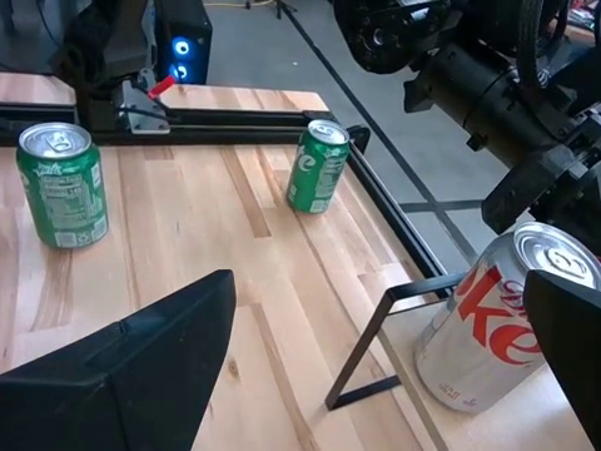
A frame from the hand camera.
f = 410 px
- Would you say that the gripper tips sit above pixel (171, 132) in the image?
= no
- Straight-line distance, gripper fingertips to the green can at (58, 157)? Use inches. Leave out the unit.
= 14.5
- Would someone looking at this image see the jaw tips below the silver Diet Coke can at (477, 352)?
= no
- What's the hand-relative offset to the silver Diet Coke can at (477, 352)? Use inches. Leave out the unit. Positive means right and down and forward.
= +2.3, +3.6, +3.5
